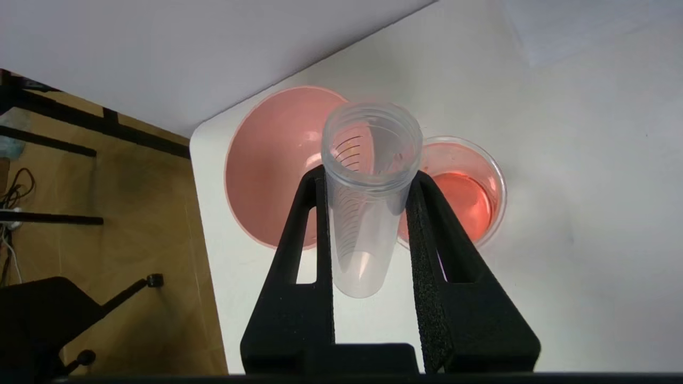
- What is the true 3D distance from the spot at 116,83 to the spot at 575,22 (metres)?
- Looks like 0.44 metres.
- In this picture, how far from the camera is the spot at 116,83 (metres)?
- Roughly 0.34 metres from the viewpoint.
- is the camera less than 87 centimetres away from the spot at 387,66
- Yes
